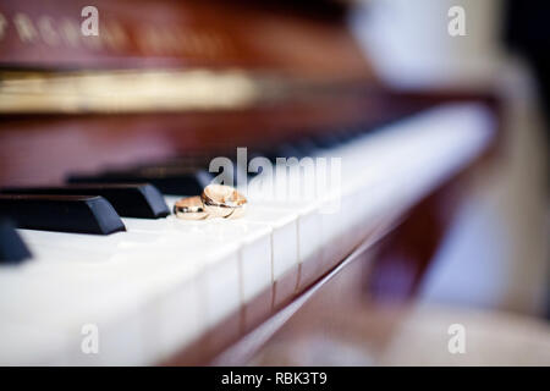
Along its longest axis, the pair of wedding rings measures 34 mm.
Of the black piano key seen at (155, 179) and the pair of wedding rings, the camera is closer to the pair of wedding rings.
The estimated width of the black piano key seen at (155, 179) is 10 mm.
